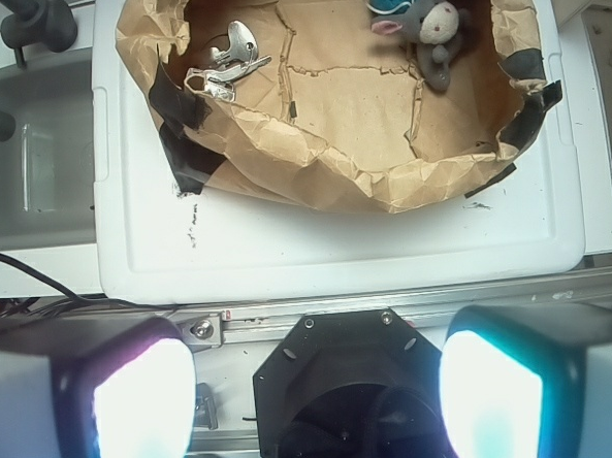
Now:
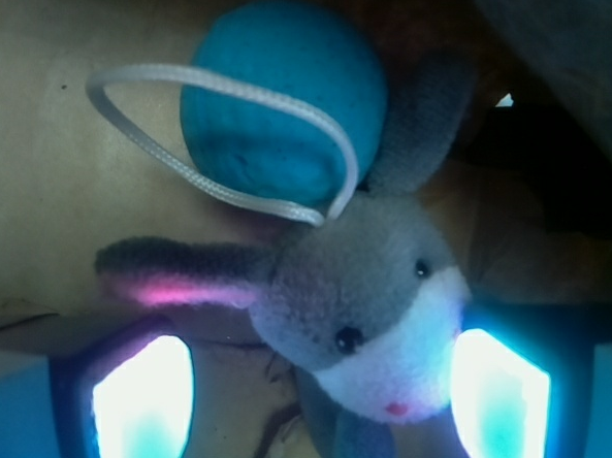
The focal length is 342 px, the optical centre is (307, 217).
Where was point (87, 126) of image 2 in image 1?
[332, 16]
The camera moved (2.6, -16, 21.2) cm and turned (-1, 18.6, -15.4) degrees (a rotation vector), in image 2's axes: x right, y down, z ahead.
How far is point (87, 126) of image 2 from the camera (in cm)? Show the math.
Same point in image 1: (332, 16)
Lens distortion: too large to triangulate
Depth ≈ 7.6 cm
